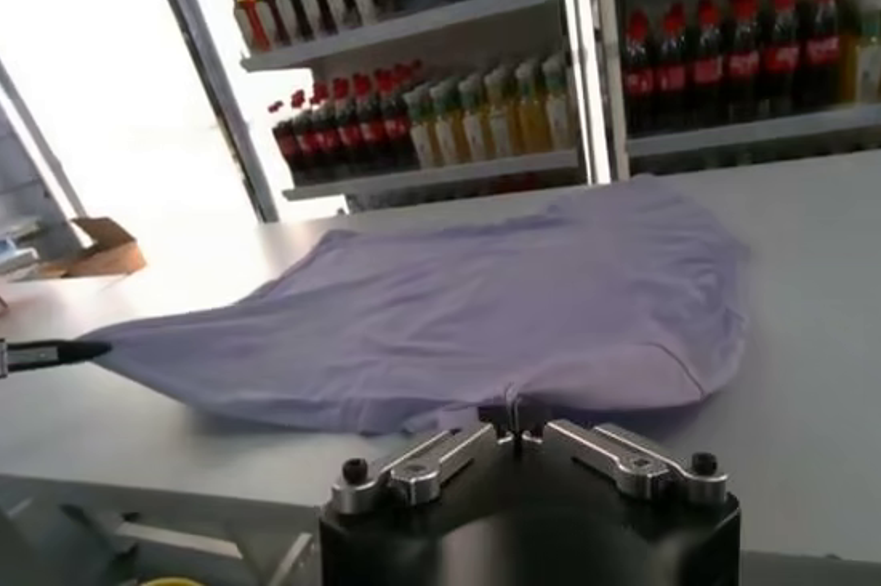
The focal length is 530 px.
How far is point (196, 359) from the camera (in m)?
0.483
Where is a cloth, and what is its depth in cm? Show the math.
Location: (510, 303)
Edge pixels: (111, 350), (743, 283)
Span in the image = √((743 − 111)² + (350 − 283)²) = 636 px
Actual span ≈ 54.2 cm
Distance from the camera = focal length × actual span / span in the image = 530 × 54.2 / 636 = 45.2 cm
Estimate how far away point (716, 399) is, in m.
0.349
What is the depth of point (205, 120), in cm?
230.5
